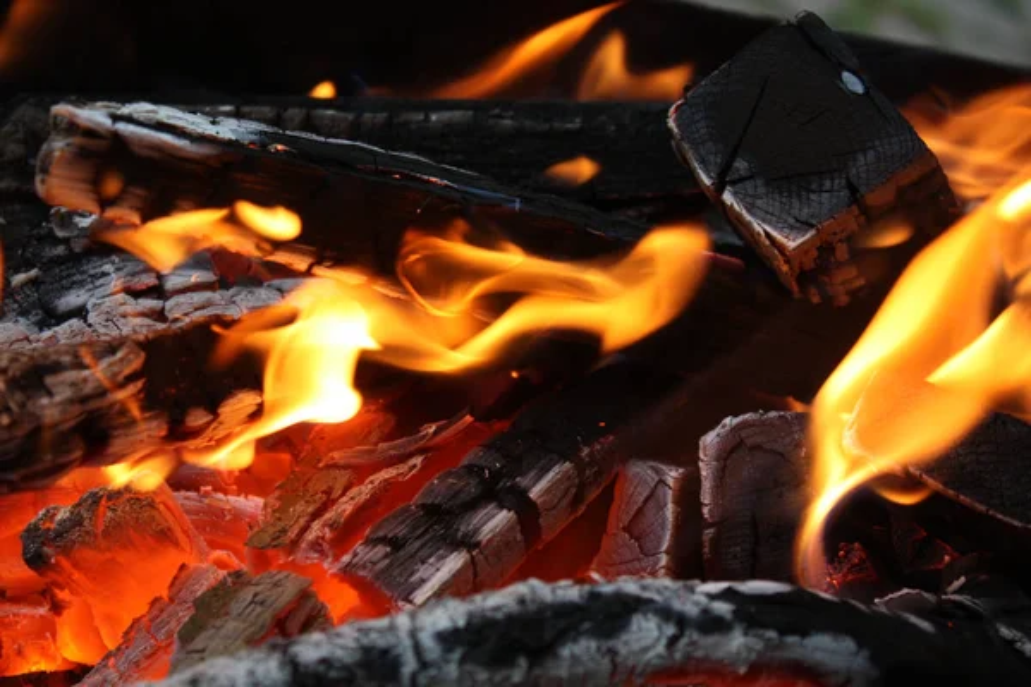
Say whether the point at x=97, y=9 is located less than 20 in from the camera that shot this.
no
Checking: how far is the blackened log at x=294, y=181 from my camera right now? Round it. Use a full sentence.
The camera's distance to the blackened log at x=294, y=181 comes out to 24 in.
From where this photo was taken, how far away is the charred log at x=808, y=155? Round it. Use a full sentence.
Seen from the camera, the charred log at x=808, y=155 lies at a depth of 25 in.
